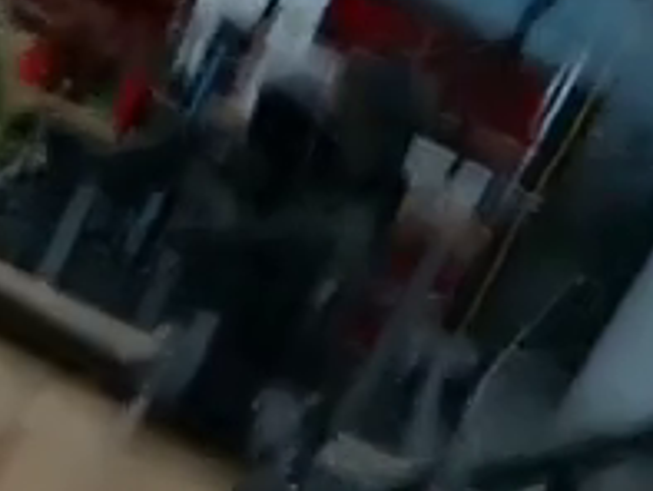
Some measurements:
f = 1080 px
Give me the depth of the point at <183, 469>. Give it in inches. 27.5 inches
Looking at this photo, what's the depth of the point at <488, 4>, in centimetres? 440.4 centimetres
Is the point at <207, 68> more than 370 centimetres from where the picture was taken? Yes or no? no
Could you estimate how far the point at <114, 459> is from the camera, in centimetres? 65.0 centimetres
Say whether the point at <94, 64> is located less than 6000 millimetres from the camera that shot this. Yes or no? yes
